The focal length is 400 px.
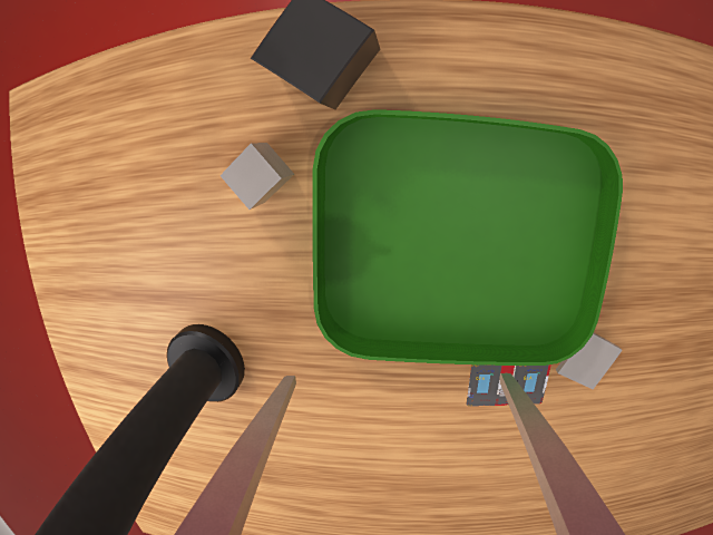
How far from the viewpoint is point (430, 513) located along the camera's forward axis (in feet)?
1.500

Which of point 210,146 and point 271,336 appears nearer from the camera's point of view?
point 210,146

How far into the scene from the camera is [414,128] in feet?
1.031

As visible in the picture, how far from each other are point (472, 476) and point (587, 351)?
0.210 metres

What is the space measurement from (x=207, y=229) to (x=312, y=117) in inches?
5.76

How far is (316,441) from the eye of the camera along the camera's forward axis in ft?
1.424

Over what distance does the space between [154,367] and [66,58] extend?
1.358m

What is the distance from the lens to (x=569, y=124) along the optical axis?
0.973ft

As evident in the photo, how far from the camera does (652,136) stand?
28.5 centimetres

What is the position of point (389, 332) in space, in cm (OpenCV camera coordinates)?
(3.1, 6.2, 37.4)

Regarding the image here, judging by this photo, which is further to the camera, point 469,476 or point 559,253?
point 469,476

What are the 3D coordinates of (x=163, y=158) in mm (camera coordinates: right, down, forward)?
(-191, -106, 352)

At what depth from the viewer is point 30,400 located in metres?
1.642

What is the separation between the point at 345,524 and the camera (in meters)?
0.483

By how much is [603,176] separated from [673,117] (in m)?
0.106

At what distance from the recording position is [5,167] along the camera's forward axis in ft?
4.001

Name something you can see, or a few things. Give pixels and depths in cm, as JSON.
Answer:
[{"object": "tray", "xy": [461, 237], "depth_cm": 33.8}, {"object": "cube", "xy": [256, 174], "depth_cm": 30.7}, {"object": "tile", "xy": [591, 361], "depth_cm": 35.4}, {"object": "card", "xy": [490, 388], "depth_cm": 38.4}]

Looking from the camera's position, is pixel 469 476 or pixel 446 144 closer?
pixel 446 144
